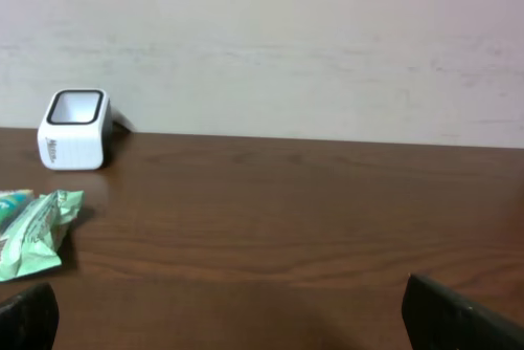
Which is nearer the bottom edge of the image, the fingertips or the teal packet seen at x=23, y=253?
the fingertips
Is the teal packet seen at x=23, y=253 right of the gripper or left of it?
left
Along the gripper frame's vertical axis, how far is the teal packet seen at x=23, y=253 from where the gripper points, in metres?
0.106 down
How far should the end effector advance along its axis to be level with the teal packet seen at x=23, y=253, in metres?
0.174
